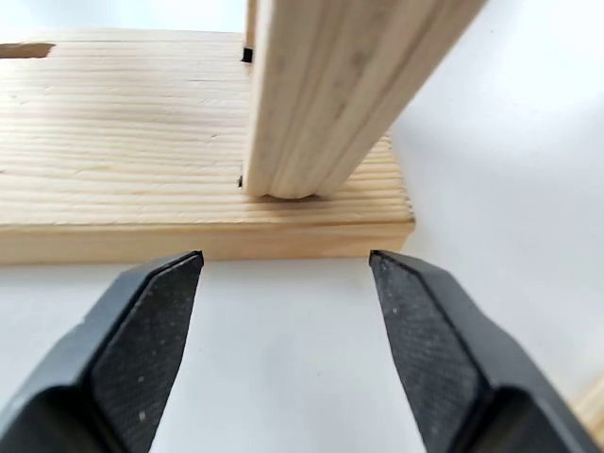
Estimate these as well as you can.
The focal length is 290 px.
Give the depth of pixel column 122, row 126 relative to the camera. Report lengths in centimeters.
12.6 centimeters.
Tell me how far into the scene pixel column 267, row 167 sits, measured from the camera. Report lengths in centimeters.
9.8 centimeters.
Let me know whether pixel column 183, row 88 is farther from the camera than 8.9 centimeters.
Yep.
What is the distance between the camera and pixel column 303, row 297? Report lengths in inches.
4.7 inches.
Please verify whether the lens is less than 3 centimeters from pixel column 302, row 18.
Nope.
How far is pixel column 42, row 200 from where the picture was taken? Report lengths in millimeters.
106 millimeters.
